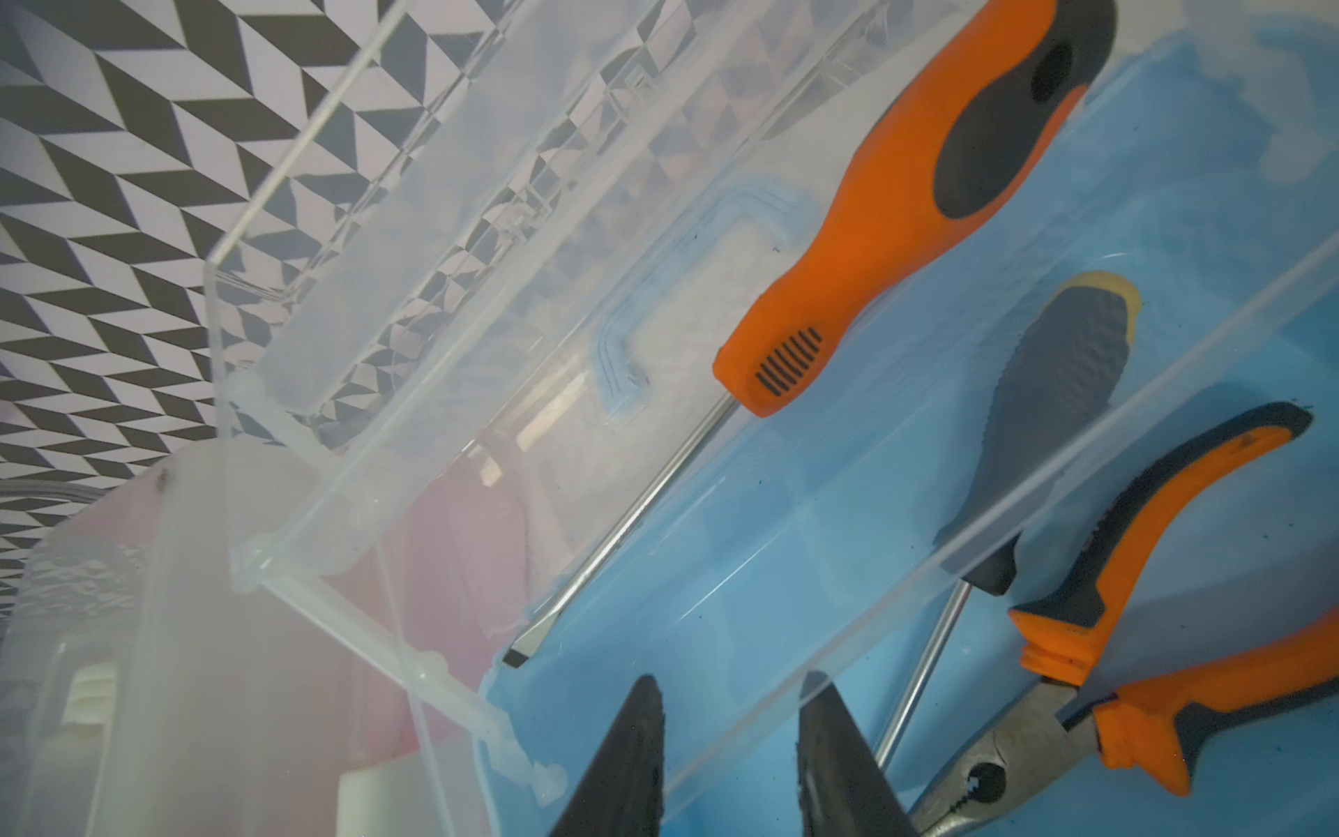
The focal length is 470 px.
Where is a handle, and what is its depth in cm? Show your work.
Pixel: (973, 120)
Edge pixels: (861, 144), (966, 235)
Size in pixels = √((966 - 861)² + (235 - 144)²) = 139 px
Actual size ≈ 2.7 cm
Depth = focal length × actual size / size in pixels = 470 × 2.7 / 139 = 9.1 cm
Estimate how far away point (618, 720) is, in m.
0.079
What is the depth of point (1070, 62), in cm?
8.3
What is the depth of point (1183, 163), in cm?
10.8
